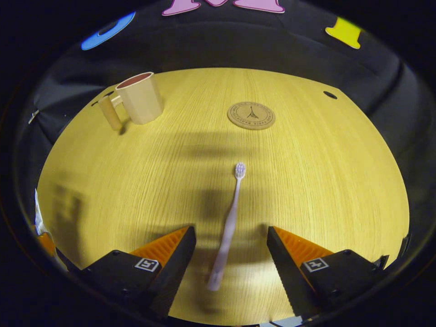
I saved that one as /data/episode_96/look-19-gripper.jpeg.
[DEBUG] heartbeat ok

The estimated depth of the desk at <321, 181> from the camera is 18.1 cm.
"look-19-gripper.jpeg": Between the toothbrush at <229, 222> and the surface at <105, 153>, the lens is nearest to the toothbrush at <229, 222>.
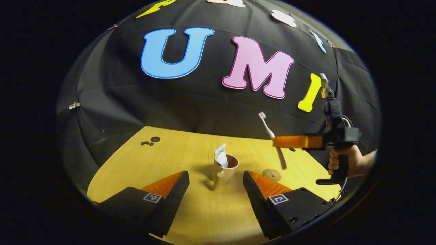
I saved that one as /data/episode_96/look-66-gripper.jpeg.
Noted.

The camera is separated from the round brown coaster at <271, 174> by 37.5 cm.
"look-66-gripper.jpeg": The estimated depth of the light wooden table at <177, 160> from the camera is 38.8 cm.
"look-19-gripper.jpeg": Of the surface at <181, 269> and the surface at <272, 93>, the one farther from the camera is the surface at <272, 93>.
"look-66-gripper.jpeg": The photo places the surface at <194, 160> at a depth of 41.4 cm.
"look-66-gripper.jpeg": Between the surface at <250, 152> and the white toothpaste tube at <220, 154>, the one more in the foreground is the white toothpaste tube at <220, 154>.
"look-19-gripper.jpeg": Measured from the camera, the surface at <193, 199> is 17.7 cm away.
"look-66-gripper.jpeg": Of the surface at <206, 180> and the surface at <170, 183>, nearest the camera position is the surface at <170, 183>.
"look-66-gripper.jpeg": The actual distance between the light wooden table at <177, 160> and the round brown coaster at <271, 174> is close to 39.5 cm.
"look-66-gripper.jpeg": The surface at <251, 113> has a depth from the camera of 55.6 cm.
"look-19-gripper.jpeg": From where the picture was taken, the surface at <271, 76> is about 39.0 cm away.
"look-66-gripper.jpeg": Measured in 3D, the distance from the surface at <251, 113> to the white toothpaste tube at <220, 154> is 35.2 cm.
